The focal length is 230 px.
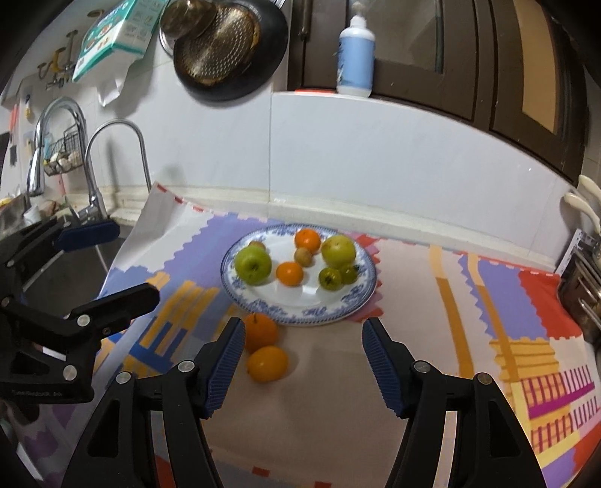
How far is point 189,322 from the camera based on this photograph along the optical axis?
0.240m

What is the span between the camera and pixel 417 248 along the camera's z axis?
0.379 meters

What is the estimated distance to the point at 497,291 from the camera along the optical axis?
0.305 metres

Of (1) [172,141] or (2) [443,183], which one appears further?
(1) [172,141]

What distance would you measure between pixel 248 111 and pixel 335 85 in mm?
165

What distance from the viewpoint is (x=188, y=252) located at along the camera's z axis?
0.352 metres

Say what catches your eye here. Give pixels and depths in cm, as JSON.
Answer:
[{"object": "yellower orange", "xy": [268, 363], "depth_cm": 18.3}, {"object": "blue-rimmed plate", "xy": [263, 306], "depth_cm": 25.8}, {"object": "small brownish fruit", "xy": [303, 256], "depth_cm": 32.3}, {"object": "green apple", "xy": [252, 265], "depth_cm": 27.8}, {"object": "yellow-green apple", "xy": [338, 250], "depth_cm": 30.9}, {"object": "stemmed orange", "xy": [260, 330], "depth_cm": 20.6}]

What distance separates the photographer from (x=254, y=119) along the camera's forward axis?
0.341 meters

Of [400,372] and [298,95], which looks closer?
[400,372]

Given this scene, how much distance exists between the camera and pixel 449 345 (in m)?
0.227

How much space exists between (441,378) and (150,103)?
613 millimetres

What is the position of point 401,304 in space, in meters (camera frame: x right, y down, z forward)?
(0.130, 0.061, 0.285)

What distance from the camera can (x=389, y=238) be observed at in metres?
0.396

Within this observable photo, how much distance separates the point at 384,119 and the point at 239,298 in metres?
0.333

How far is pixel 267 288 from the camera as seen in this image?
294 mm

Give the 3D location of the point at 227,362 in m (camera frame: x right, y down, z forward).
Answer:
(-0.031, 0.043, 0.084)

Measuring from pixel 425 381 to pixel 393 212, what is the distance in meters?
0.367
